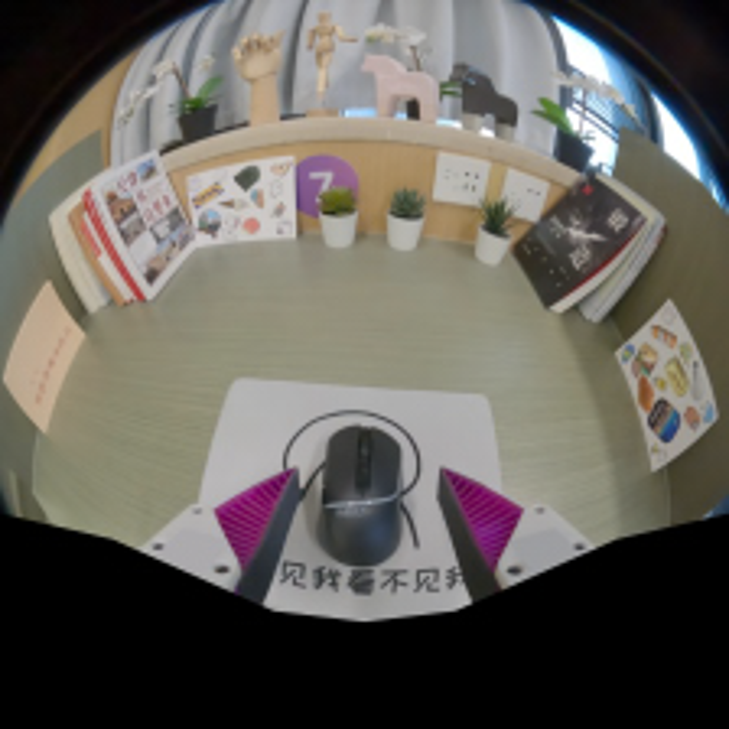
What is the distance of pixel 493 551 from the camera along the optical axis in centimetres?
7.3

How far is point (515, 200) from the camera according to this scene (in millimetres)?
372

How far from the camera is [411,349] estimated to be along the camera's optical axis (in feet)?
0.99

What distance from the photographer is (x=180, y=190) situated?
1.169ft

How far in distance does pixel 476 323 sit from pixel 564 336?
0.14 metres

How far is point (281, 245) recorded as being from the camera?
0.43m

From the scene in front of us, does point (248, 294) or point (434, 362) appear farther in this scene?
point (248, 294)

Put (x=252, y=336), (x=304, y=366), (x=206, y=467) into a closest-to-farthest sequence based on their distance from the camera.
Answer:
(x=206, y=467) < (x=304, y=366) < (x=252, y=336)

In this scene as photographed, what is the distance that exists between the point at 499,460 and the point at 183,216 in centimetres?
60.4

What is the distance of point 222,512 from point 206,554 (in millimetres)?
31

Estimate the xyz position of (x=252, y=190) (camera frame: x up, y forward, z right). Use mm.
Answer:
(284, 376, -185)

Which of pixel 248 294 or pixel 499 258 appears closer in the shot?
pixel 248 294

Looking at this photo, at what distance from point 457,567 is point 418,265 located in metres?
0.38

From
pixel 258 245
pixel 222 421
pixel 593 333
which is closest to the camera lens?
pixel 222 421

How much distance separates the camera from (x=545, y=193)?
0.35m

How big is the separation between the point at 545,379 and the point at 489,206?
0.879 ft

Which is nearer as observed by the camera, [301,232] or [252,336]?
[252,336]

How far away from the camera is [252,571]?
0.07 meters

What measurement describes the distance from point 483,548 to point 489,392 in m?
0.22

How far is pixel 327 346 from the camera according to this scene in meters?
0.30

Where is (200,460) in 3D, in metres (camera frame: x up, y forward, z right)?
(-0.089, 0.217, -0.151)

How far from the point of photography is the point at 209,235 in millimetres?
428

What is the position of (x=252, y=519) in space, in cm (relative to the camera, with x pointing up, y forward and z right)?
(-6.4, 9.7, -4.6)
